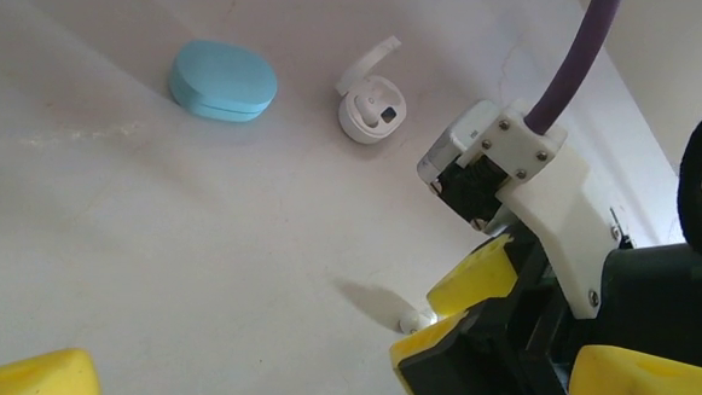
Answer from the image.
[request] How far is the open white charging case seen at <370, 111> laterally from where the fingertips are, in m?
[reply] For the open white charging case seen at <370, 111>: 0.027 m to the right.
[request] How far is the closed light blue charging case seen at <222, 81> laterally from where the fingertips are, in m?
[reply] For the closed light blue charging case seen at <222, 81>: 0.059 m to the left.
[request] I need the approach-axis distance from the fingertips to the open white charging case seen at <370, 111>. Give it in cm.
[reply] The open white charging case seen at <370, 111> is 24.2 cm ahead.
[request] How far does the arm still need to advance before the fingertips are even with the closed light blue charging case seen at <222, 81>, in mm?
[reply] 192 mm more.
